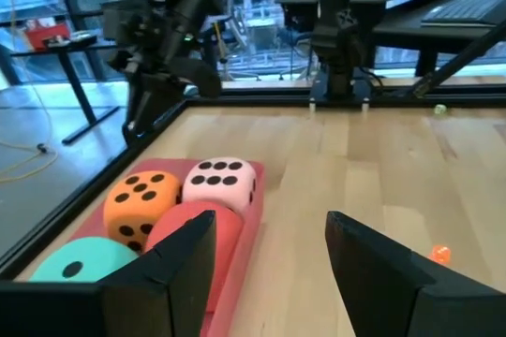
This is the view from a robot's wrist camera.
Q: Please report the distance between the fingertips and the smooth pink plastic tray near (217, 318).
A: 16.4 centimetres
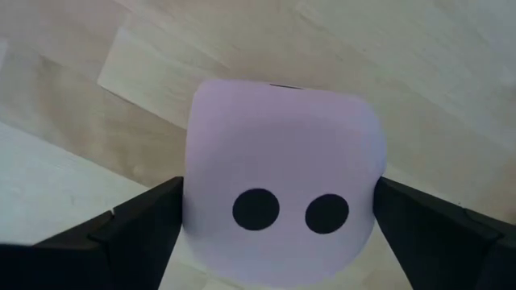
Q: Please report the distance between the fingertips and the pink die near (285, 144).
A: 2.6 centimetres
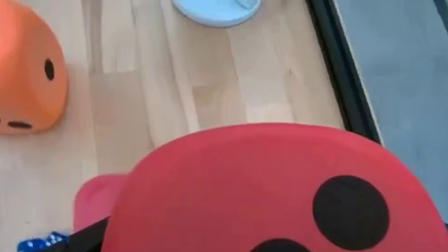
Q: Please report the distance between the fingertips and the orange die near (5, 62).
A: 19.9 centimetres
